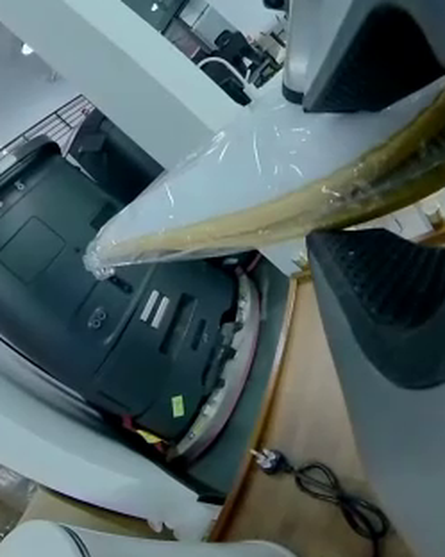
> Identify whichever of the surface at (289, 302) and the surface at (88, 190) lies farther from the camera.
surface at (88, 190)
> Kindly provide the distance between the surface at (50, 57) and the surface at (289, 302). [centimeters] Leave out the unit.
93.7
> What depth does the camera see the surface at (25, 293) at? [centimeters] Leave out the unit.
60.2
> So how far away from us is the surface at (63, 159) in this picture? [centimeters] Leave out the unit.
73.3
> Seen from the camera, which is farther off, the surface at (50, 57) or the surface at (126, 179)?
surface at (126, 179)
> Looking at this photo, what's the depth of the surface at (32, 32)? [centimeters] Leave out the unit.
44.9
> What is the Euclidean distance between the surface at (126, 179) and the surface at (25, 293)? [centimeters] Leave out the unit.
67.8
